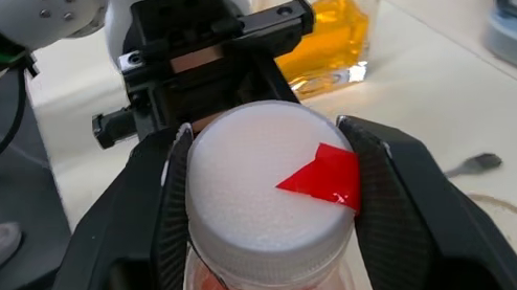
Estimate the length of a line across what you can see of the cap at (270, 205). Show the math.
Physical size ≈ 4.0 cm
Edge pixels: (270, 102), (270, 287)
Size in pixels = 287 − 102 = 185 px
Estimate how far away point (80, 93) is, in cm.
38.7
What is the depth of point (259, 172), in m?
0.086
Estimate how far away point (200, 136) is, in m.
0.096
